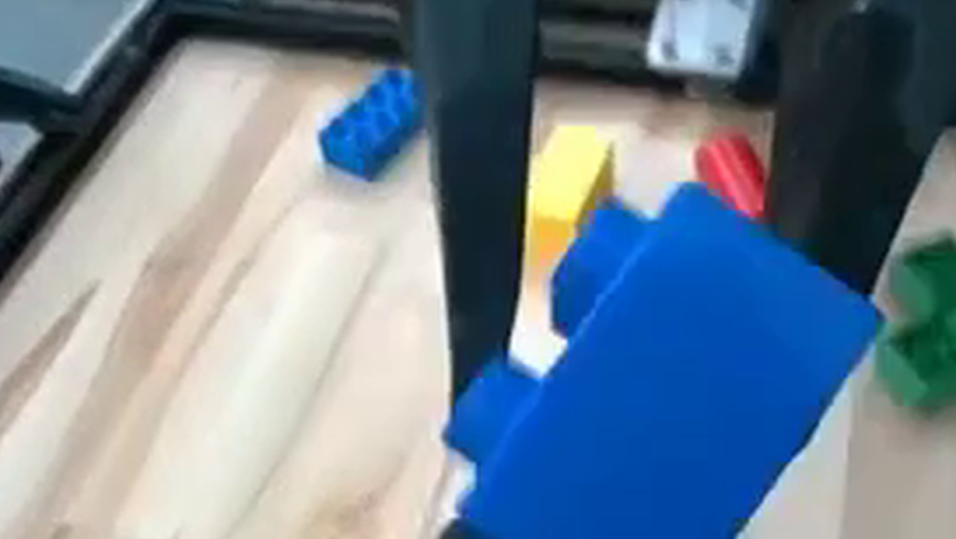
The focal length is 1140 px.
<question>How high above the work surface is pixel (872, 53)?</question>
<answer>It's 309 mm up.</answer>
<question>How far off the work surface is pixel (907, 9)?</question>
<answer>It's 312 mm up.</answer>
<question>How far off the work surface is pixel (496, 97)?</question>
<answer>It's 308 mm up.</answer>
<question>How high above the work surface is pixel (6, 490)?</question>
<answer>It's 0 mm up.</answer>
